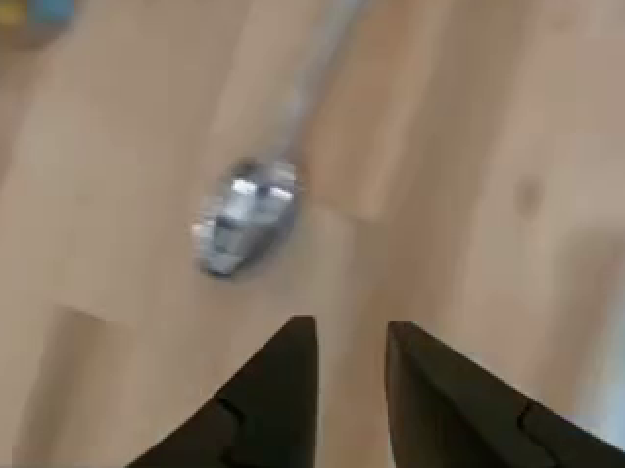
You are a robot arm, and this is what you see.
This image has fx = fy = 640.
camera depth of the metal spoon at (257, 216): 27cm
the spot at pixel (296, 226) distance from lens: 28cm
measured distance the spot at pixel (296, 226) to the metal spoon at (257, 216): 2cm
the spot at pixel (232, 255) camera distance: 27cm
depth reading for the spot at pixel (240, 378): 8cm
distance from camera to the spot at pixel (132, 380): 29cm
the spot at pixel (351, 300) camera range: 28cm
